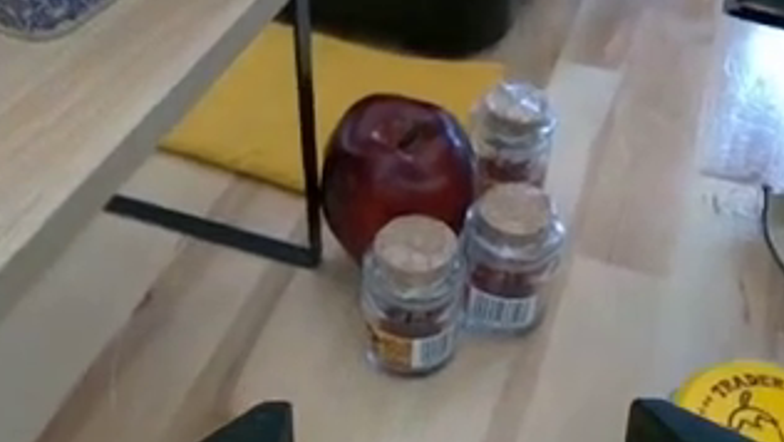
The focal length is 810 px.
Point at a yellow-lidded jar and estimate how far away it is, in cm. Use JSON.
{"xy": [750, 396], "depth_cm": 19.6}
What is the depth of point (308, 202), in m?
0.343
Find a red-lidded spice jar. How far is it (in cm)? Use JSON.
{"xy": [415, 271], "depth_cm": 29.2}
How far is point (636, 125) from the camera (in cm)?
44.6
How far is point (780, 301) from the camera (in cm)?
36.2
